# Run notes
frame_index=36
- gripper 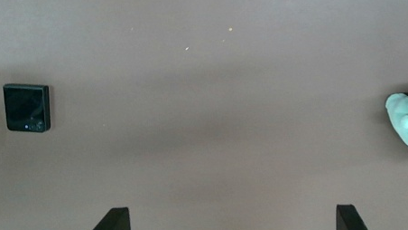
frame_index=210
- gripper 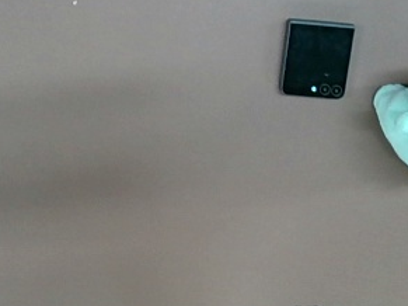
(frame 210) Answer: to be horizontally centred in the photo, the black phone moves left.
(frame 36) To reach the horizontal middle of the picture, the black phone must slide right.
